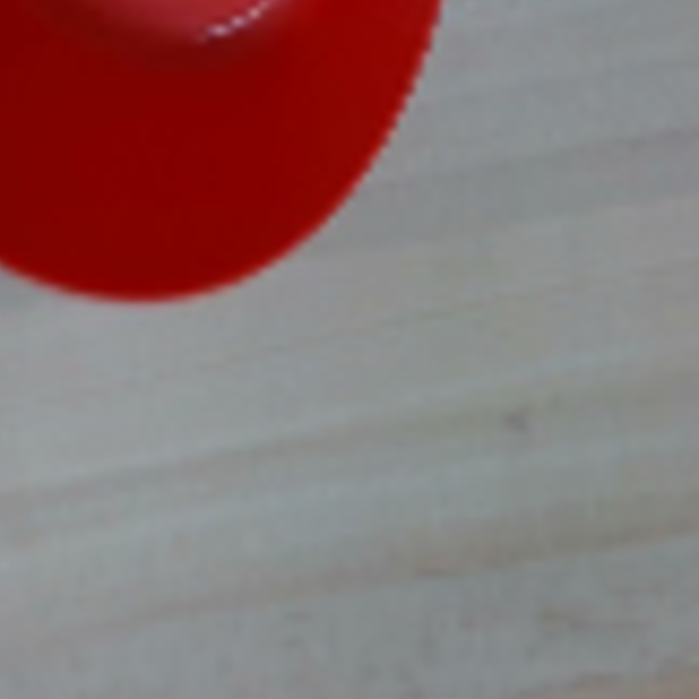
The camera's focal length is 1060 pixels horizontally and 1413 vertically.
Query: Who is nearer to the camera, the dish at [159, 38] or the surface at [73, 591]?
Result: The dish at [159, 38], it seems.
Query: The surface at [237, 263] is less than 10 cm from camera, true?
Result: No
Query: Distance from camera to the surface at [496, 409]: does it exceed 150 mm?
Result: Yes
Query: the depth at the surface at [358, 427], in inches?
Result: The camera is 9.8 in from the surface at [358, 427].
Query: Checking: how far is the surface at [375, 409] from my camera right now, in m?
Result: 0.247 m from the camera.
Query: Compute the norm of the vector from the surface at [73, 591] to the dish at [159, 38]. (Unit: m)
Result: It comes to 0.110 m.
